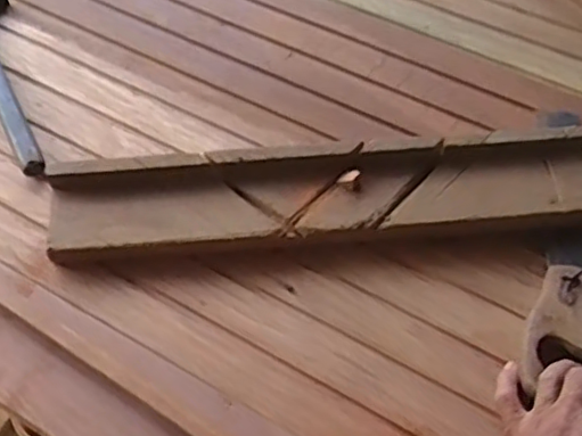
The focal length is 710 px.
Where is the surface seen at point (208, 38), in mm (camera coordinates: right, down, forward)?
(-99, -214, 848)

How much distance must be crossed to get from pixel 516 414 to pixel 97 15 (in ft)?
2.159

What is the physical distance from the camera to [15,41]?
84.0 centimetres

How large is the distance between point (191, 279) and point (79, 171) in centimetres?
15.3

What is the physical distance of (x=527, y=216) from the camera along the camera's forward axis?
0.682m

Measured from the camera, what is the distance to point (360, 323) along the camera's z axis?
64.1cm

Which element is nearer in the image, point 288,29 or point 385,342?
point 385,342

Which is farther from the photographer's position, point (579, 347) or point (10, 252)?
point (10, 252)

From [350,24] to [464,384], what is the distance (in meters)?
0.456

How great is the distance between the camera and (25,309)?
0.624m

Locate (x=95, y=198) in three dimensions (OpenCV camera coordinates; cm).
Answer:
(-19.0, -1.8, 67.9)

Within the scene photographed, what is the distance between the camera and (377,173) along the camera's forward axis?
690 millimetres

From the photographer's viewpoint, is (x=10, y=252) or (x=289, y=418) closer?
(x=289, y=418)

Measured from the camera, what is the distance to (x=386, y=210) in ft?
2.220

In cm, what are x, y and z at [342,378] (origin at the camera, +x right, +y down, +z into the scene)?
(4.4, 13.9, 61.2)

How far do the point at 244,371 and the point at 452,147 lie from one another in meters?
0.296

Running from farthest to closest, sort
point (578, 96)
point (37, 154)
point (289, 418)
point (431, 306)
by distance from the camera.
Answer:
point (578, 96), point (37, 154), point (431, 306), point (289, 418)

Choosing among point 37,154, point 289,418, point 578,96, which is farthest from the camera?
point 578,96

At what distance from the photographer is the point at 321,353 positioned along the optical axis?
626 mm

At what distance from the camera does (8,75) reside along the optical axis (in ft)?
2.655

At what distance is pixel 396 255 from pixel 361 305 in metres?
0.061

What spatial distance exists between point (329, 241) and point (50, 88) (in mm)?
371

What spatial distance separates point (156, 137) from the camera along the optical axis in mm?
763
